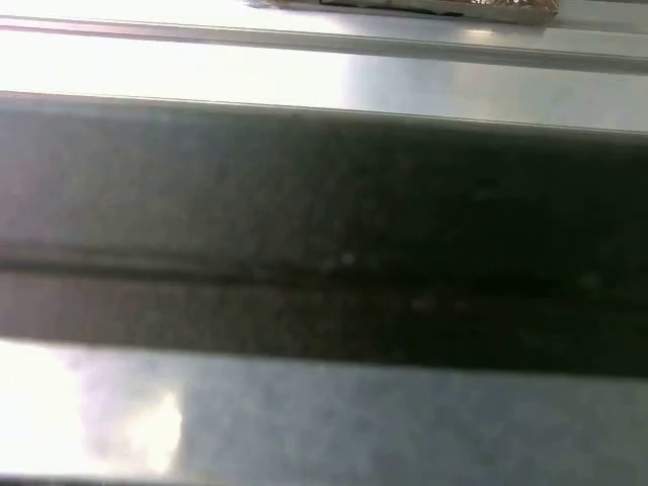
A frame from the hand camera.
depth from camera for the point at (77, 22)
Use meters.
about 0.201 meters

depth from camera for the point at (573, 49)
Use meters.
about 0.203 meters

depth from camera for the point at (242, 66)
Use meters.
about 0.203 meters

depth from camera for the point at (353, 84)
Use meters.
about 0.203 meters

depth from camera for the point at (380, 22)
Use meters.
about 0.204 meters

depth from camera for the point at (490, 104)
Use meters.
about 0.202 meters

